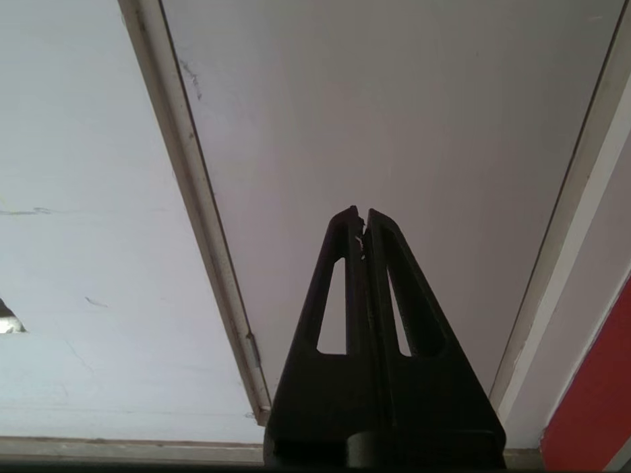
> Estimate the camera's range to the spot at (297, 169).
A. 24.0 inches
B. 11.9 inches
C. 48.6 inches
A.
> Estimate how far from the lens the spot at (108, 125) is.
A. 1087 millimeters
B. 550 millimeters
B.
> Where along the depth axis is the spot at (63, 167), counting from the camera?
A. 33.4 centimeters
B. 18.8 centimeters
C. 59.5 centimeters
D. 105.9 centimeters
C.
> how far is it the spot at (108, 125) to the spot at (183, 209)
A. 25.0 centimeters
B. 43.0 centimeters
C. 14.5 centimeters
C.
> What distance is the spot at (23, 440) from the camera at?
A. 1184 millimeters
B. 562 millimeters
A.
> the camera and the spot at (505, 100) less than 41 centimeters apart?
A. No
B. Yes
A.
